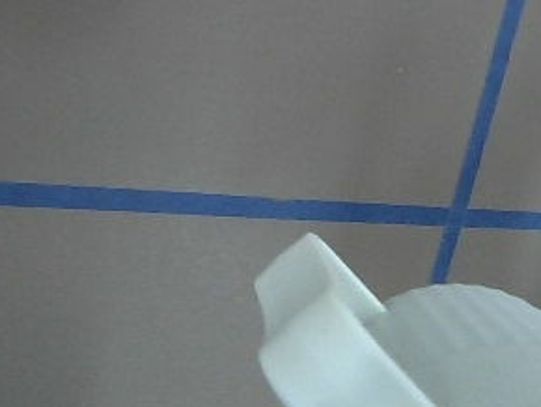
how far away is the spot at pixel (360, 196) from the camera in this shot
Use cm. Return JSON.
Answer: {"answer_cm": 39.3}
Estimate the distance that separates the spot at pixel (103, 142) and the spot at pixel (181, 316). Use cm. Return JSON.
Answer: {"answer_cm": 8.9}
How far does the spot at pixel (103, 142) lie from the point of view of this shot, in cm? Return JSON.
Answer: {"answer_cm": 33.8}
If you stretched a string from the spot at pixel (53, 387) straight to the spot at pixel (75, 47), how long would it be, in cm? Return JSON.
Answer: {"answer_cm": 14.6}
